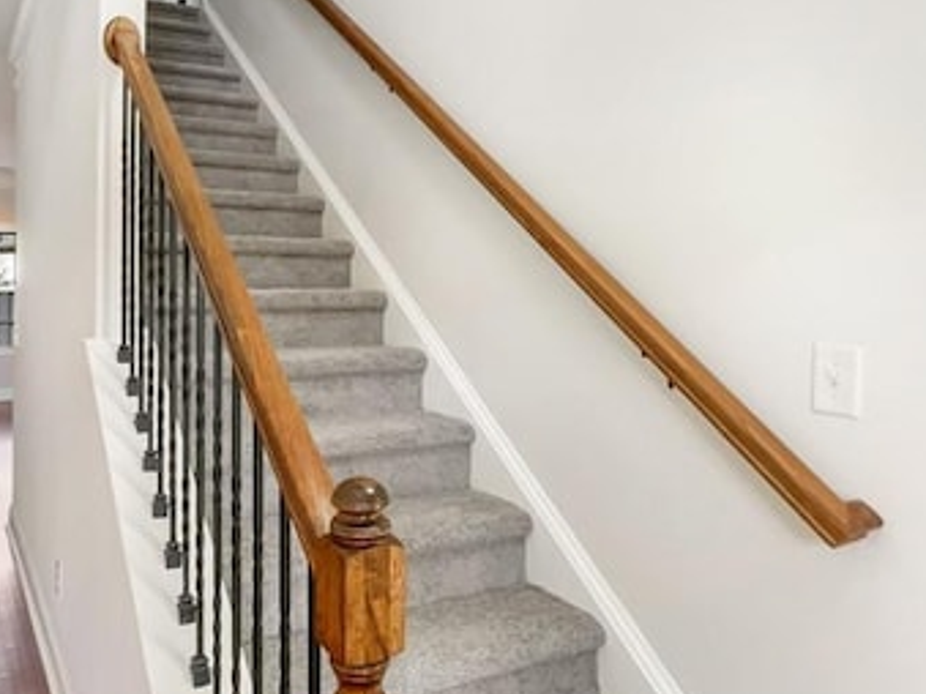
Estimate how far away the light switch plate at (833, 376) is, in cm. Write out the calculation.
Edges: (836, 343), (836, 416)
Physical size ~ 12.4 cm
Size in pixels = 416 - 343 = 73 px
Focal length ~ 880 px
Depth = focal length * physical size / size in pixels = 880 * 12.4 / 73 = 149.5 cm
